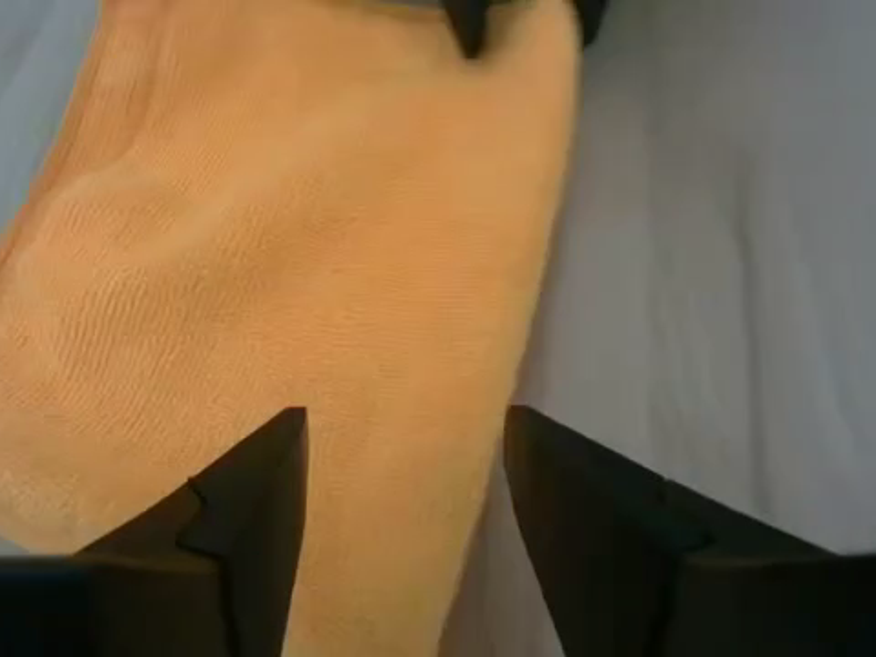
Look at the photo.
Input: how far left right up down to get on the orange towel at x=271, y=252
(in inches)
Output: left 1.4 / up 0.7
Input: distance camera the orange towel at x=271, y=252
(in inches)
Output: 6.8
